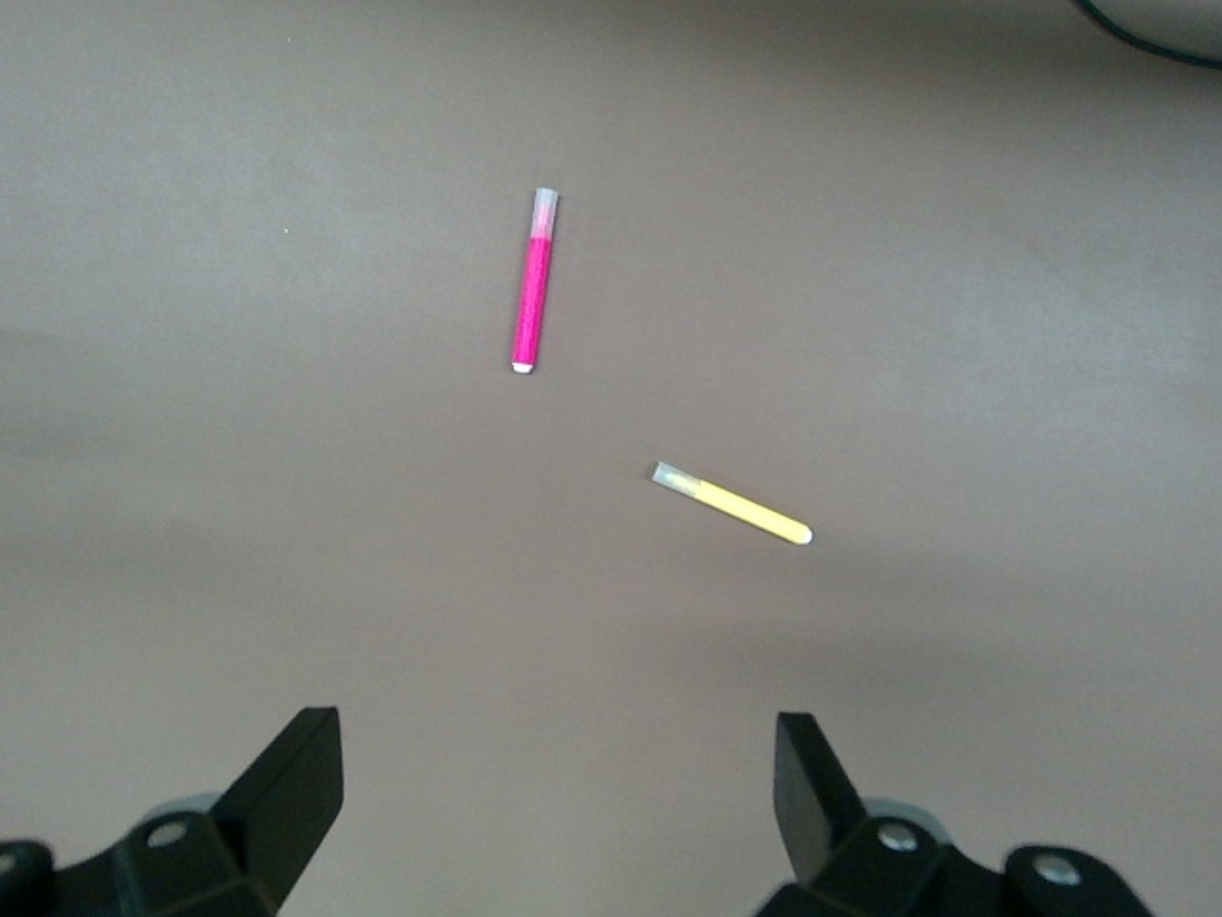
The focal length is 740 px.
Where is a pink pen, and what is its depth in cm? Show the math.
Pixel: (545, 199)
Edge pixels: (522, 371), (548, 189)
Size in pixels = √((548 - 522)² + (371 - 189)²) = 184 px
Physical size ≈ 13.3 cm
Depth = focal length × physical size / size in pixels = 740 × 13.3 / 184 = 53.5 cm
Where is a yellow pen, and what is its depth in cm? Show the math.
Pixel: (680, 482)
Edge pixels: (655, 470), (812, 539)
Size in pixels = √((812 - 655)² + (539 - 470)²) = 171 px
Physical size ≈ 13.5 cm
Depth = focal length × physical size / size in pixels = 740 × 13.5 / 171 = 58.4 cm
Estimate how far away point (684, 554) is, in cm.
58.3
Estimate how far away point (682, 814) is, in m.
0.616
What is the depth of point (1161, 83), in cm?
53.9
